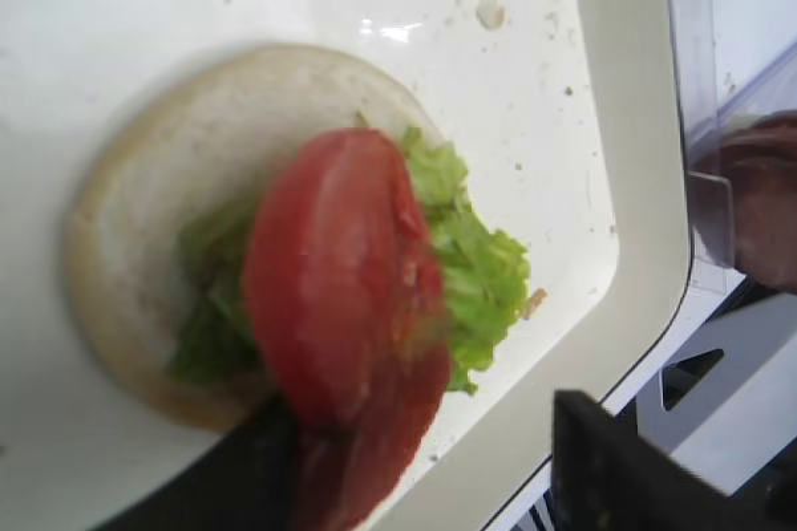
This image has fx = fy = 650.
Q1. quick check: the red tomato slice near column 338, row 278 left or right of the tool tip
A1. Left.

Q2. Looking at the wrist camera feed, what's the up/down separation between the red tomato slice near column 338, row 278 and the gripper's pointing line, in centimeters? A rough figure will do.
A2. 4 cm up.

